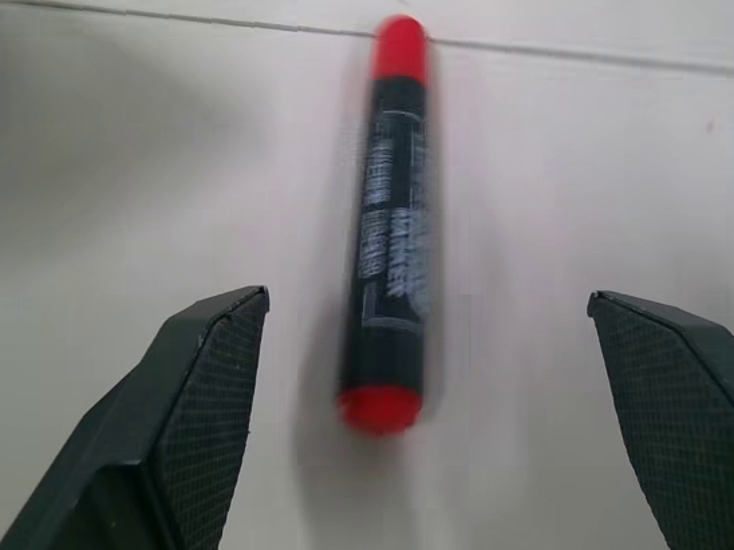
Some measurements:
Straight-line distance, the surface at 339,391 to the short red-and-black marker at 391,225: 4.2cm.
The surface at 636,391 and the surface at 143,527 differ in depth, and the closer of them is the surface at 143,527.
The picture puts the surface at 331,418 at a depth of 11.8cm.
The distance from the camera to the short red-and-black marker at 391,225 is 13.0cm.
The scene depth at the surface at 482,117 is 17.0cm.
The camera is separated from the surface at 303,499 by 10.8cm.
